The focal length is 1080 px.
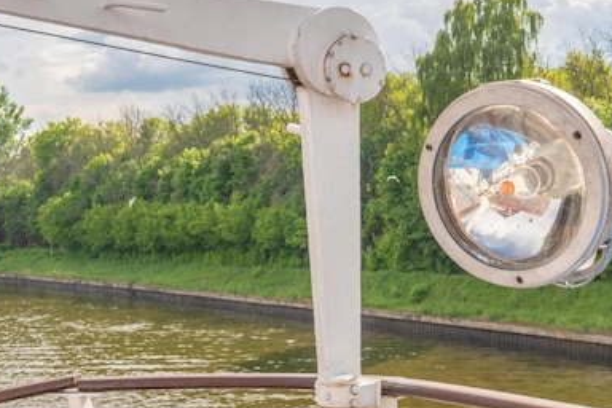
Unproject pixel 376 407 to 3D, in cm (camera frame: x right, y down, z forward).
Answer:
(20, 56, 297)

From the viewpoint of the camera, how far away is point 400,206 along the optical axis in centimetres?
3130

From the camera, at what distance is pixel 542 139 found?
2090 mm

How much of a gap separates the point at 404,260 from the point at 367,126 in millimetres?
5974

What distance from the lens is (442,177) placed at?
2.29 meters

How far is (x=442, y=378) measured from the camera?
67.2 feet

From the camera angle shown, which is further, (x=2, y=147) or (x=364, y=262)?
(x=2, y=147)

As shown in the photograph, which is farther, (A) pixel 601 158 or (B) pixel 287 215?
(B) pixel 287 215

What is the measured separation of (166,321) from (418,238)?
7865mm

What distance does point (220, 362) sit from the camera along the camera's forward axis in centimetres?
2365

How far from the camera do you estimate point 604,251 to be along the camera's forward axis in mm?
2132

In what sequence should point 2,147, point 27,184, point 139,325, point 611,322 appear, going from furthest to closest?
point 2,147, point 27,184, point 139,325, point 611,322

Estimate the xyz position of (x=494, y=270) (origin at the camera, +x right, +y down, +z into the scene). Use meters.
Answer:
(0.39, 0.14, 2.18)

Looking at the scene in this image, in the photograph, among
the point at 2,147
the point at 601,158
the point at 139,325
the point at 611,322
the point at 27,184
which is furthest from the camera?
the point at 2,147

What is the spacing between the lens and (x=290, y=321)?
101ft

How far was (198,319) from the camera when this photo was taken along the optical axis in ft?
105

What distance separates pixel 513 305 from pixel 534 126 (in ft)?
76.8

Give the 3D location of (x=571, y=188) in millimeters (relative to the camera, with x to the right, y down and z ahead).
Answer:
(511, -29, 2044)

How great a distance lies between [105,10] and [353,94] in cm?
63

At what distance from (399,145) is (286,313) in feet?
19.9

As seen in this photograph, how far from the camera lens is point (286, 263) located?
3578 centimetres

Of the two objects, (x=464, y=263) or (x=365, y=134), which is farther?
(x=365, y=134)

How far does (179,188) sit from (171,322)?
13514 millimetres
